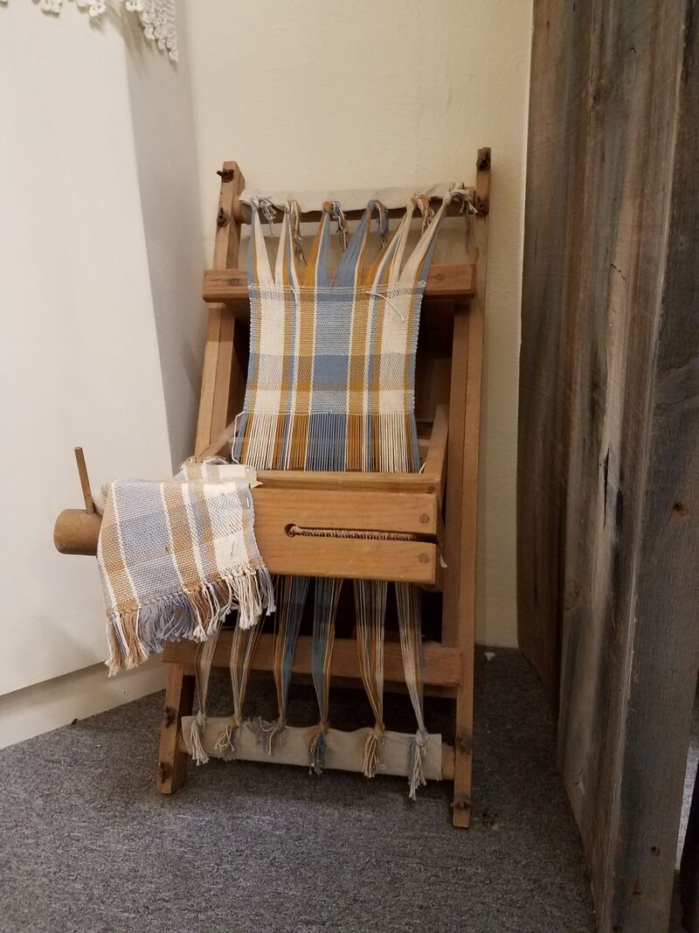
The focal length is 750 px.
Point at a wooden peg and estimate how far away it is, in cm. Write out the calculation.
Location: (84, 482)
Opposite edges: (78, 447), (92, 514)
Span in pixels = sqrt((92 - 78)^2 + (514 - 447)^2) = 68 px
Actual span ≈ 7.4 cm
Distance = focal length * actual span / span in pixels = 750 * 7.4 / 68 = 81.6 cm
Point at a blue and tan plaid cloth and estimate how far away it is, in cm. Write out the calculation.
Location: (334, 350)
Opposite edges: (315, 468), (369, 203)
Span in pixels = sqrt((369 - 315)^2 + (468 - 203)^2) = 270 px
Actual span ≈ 37.2 cm
Distance = focal length * actual span / span in pixels = 750 * 37.2 / 270 = 103.3 cm
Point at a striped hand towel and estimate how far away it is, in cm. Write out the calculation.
Location: (179, 560)
Opposite edges: (115, 671), (231, 464)
Span in pixels = sqrt((231 - 115)^2 + (671 - 464)^2) = 237 px
Actual span ≈ 25.8 cm
Distance = focal length * actual span / span in pixels = 750 * 25.8 / 237 = 81.6 cm
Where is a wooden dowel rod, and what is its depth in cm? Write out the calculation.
Location: (349, 214)
Opposite edges: (233, 214), (460, 207)
Span in pixels = sqrt((460 - 233)^2 + (214 - 207)^2) = 227 px
Actual span ≈ 33.8 cm
Distance = focal length * actual span / span in pixels = 750 * 33.8 / 227 = 111.7 cm
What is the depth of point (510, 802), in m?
0.973
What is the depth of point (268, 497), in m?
0.798
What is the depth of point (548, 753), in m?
1.049
